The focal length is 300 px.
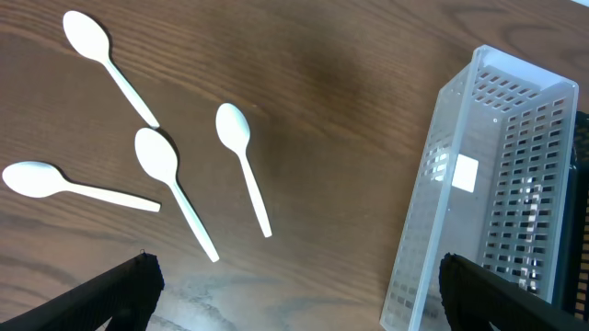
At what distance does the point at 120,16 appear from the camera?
369 mm

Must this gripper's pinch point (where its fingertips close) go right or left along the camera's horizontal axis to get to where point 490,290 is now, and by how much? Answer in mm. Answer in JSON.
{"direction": "right", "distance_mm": 48}

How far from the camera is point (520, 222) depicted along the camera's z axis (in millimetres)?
334

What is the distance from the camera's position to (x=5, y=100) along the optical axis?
332 mm

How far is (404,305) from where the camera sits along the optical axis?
11.82 inches

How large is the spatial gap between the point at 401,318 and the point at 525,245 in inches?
6.26

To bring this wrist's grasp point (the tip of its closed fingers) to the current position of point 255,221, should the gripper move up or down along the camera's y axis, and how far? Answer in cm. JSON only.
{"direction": "down", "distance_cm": 3.0}

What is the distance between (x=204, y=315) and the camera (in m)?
0.321

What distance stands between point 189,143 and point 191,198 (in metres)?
0.064

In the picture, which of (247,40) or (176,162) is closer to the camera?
(176,162)

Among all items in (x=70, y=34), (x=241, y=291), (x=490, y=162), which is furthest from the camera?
(x=490, y=162)

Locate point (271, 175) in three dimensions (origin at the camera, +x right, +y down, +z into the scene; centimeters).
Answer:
(-3.1, 1.1, 35.9)

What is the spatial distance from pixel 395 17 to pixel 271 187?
303 mm

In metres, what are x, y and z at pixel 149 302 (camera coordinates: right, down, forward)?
(-0.045, 0.042, 0.092)

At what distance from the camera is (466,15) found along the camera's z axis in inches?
17.53

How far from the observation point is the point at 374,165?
1.245 feet

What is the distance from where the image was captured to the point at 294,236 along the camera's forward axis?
0.349 metres

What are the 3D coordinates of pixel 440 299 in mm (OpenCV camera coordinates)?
(173, 161, 357)

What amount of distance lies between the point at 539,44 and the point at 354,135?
342 millimetres

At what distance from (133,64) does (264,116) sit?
17.0cm

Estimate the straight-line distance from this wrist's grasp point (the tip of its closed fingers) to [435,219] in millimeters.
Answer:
234

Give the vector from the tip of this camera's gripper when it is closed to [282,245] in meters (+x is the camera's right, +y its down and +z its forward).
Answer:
(-0.015, 0.058, 0.250)

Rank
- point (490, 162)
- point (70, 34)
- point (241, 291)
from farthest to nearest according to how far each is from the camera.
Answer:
1. point (490, 162)
2. point (70, 34)
3. point (241, 291)

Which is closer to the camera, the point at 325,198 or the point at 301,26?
the point at 325,198

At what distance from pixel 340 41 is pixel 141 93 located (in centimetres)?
26.3

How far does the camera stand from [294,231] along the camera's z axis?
1.150 ft

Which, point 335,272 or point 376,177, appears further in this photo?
point 376,177
